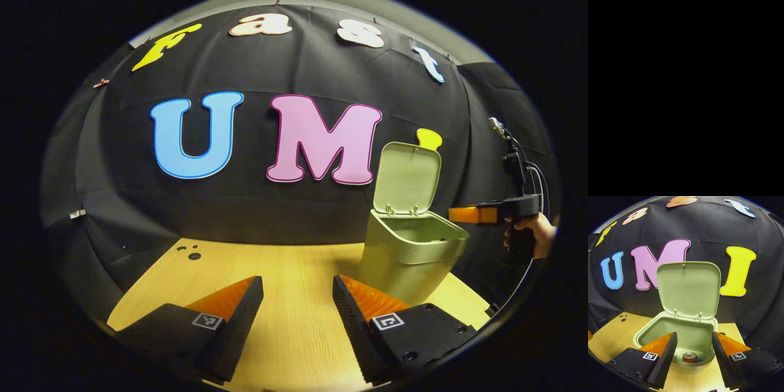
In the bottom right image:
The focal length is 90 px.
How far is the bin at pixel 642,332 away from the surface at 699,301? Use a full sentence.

The real-world distance between the bin at pixel 642,332 and the surface at 699,301 is approximately 20.4 centimeters.

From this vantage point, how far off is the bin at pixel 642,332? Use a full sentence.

From where the picture was taken, the bin at pixel 642,332 is about 20.7 centimeters away.

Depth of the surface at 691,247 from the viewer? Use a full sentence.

From where the picture was taken, the surface at 691,247 is about 34.9 centimeters away.

